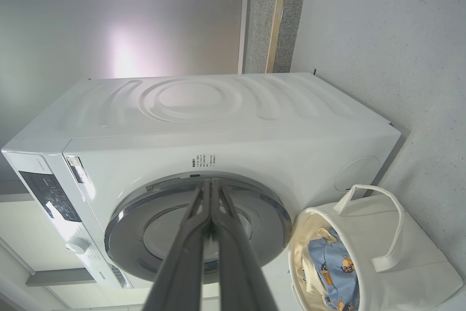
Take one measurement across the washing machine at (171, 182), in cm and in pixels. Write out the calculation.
True span ≈ 79.6 cm
Opposite edges: (23, 182), (370, 182)
Apparent span = 370 - 23 = 347 px
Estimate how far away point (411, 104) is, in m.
0.450
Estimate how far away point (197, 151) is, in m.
0.420
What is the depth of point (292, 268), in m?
0.602
